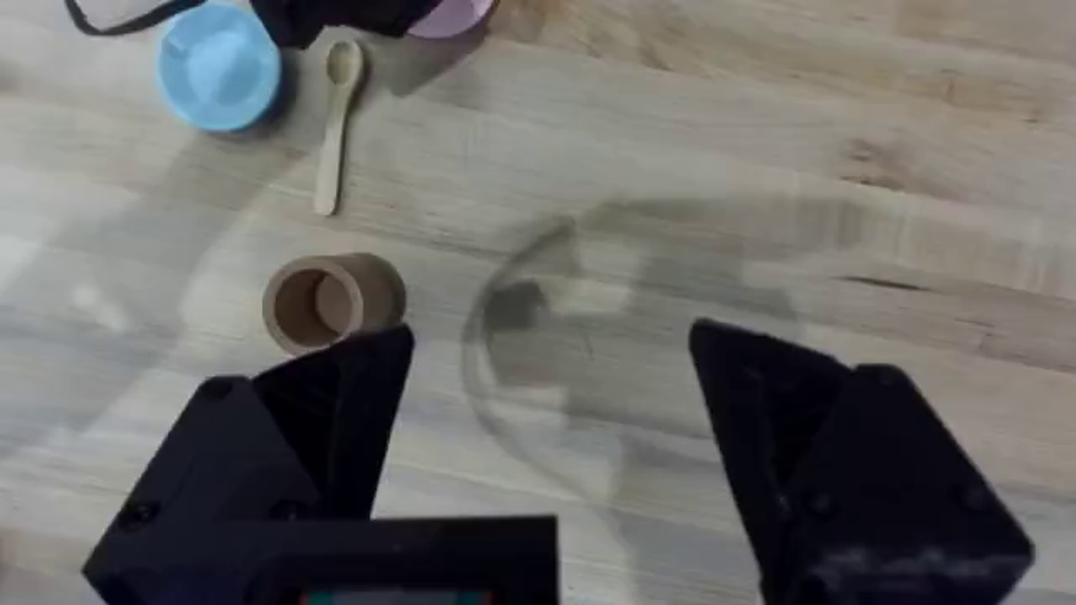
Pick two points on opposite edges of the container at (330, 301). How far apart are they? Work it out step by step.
True span ≈ 8.3 cm
Edges: (262, 317), (399, 276)
Span in the image = √((399 − 262)² + (317 − 276)²) = 143 px
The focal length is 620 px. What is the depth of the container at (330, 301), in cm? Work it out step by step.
Depth = focal length × true span / span in the image = 620 × 8.3 / 143 = 36.0 cm
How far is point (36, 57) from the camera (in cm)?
39.3
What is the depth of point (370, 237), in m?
0.395
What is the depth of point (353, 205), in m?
0.393
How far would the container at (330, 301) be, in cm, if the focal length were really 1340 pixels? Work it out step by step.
Depth = focal length × true span / span in the image = 1340 × 8.3 / 143 = 77.8 cm
